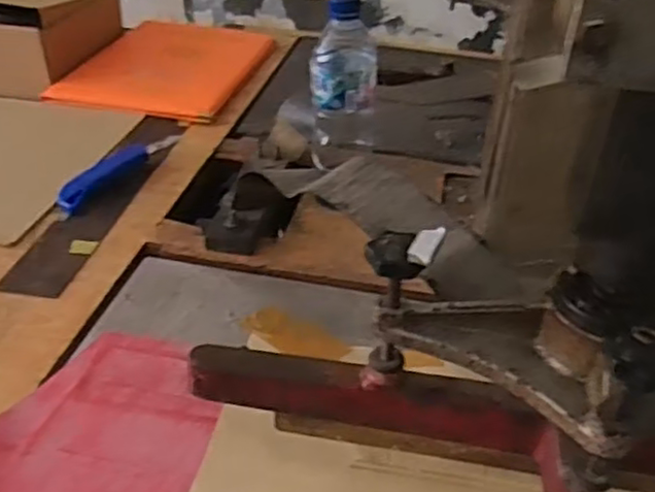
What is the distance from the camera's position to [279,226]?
76.0 centimetres

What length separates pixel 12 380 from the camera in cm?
56.9

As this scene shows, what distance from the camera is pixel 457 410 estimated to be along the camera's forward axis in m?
0.449

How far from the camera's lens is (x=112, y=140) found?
0.928m

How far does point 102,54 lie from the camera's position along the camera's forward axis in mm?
1157

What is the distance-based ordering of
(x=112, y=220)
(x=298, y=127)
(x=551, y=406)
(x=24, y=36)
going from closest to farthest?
(x=551, y=406), (x=112, y=220), (x=298, y=127), (x=24, y=36)

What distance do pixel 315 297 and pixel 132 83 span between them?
0.579 metres

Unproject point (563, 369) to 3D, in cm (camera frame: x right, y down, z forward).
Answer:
(13.3, 7.0, 39.0)

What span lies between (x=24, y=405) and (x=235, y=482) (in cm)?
18.0

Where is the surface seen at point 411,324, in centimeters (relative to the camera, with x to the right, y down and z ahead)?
(5.0, 4.7, 41.5)

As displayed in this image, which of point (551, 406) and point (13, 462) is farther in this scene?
point (13, 462)

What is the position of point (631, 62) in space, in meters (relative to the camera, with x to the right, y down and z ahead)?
(0.125, -0.075, 0.287)

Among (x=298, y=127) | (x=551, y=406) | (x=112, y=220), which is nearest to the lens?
(x=551, y=406)

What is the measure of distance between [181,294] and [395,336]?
0.303 meters

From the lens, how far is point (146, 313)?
63.6 cm

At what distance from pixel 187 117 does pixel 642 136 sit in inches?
29.18

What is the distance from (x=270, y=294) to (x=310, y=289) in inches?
1.50

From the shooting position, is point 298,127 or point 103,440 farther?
point 298,127

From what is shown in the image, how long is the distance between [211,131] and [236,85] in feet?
0.529

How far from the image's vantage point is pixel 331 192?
54.3 cm

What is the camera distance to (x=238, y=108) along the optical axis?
1016 mm

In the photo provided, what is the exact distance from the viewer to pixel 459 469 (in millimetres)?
499

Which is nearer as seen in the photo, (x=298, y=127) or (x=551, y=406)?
(x=551, y=406)
